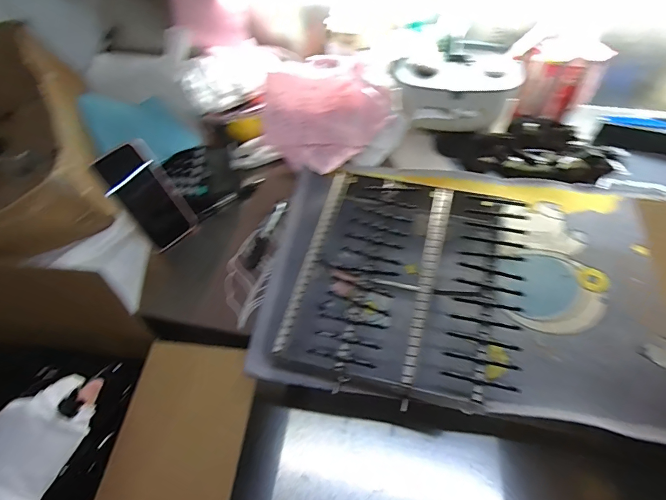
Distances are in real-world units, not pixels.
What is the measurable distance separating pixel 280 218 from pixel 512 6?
56.8cm

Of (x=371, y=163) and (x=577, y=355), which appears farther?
(x=371, y=163)

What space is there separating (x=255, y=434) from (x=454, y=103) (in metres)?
0.621

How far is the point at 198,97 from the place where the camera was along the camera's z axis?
2.263 ft

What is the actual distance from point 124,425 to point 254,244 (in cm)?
29.4

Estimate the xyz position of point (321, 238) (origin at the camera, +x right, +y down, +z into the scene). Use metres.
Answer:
(-0.016, -0.016, 0.565)

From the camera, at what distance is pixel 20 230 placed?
1.741 ft

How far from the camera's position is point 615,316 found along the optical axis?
0.527 m

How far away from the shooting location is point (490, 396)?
18.50 inches

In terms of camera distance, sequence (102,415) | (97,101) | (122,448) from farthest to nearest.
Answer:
1. (97,101)
2. (102,415)
3. (122,448)

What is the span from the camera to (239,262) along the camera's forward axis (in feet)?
2.027

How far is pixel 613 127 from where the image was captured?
0.721 metres

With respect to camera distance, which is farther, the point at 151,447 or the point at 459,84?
the point at 459,84

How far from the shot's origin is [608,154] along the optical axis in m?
0.696

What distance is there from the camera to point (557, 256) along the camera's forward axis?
59.4 centimetres

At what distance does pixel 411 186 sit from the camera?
2.004ft

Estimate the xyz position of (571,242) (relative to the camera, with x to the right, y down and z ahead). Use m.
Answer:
(0.361, -0.011, 0.604)

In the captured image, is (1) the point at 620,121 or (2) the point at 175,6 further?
(2) the point at 175,6

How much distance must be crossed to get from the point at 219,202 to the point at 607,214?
625 mm

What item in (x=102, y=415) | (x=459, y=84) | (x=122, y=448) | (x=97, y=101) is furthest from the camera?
(x=97, y=101)

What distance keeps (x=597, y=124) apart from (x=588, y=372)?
0.476 m

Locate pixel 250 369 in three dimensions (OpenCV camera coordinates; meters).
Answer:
(-0.108, 0.157, 0.528)

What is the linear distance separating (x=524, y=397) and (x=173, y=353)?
450 mm
